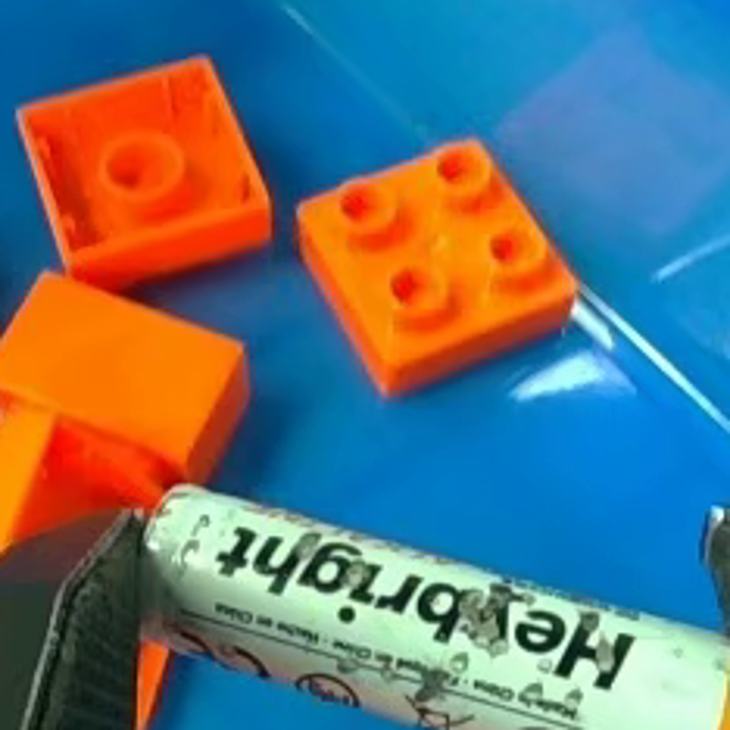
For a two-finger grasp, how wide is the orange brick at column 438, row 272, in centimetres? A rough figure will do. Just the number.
3

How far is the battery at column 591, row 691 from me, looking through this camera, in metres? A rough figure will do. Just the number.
0.09

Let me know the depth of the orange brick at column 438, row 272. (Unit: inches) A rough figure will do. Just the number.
7

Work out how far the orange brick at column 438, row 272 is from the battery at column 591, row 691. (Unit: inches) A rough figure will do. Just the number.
3

